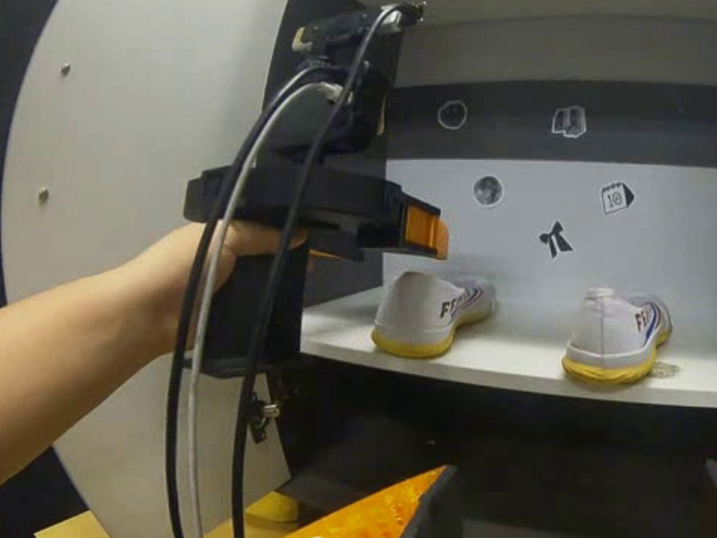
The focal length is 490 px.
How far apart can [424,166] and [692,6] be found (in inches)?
16.90

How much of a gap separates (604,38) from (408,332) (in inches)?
19.03

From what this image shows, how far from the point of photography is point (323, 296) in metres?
0.599

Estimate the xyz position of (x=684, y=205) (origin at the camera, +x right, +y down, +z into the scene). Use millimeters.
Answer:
(379, -91, 465)

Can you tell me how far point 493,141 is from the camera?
1.948ft

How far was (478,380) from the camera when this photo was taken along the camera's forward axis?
1.161 ft

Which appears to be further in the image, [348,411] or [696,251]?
[348,411]

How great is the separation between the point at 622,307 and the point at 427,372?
0.167 metres

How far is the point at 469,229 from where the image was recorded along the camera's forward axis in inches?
24.75

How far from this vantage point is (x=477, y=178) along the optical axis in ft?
2.012

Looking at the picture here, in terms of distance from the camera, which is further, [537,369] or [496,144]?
[496,144]

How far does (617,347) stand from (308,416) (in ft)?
1.242

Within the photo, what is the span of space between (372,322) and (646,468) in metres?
0.354

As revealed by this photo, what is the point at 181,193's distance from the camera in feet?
1.298

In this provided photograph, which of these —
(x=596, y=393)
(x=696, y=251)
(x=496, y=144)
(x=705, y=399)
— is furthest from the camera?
(x=496, y=144)

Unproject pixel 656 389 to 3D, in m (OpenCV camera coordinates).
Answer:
(0.203, 0.100, 0.278)

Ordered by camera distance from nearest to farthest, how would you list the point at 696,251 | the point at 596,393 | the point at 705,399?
the point at 705,399
the point at 596,393
the point at 696,251

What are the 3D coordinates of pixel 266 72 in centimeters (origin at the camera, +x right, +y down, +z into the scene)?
(-11.2, -21.3, 44.5)

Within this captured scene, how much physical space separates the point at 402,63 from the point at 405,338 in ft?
1.590

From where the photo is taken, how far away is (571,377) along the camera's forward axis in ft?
1.039

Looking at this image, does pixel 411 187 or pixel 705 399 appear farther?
pixel 411 187

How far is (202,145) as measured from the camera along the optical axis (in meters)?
0.404

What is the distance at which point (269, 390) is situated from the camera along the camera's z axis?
495 millimetres
